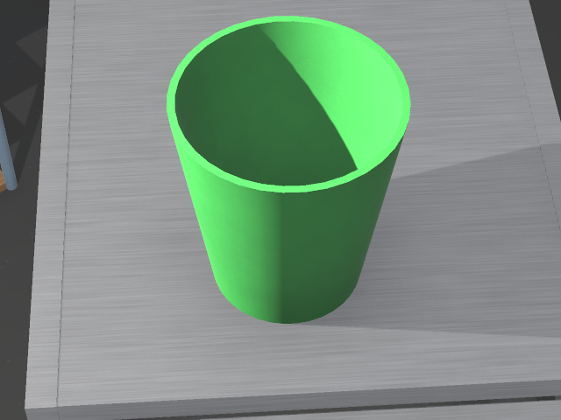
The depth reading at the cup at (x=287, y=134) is 22.5 inches.
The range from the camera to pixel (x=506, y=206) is 23.8 inches.
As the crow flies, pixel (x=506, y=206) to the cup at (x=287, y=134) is 4.2 inches.
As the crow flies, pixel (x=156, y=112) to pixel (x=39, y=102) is 81.8 inches.
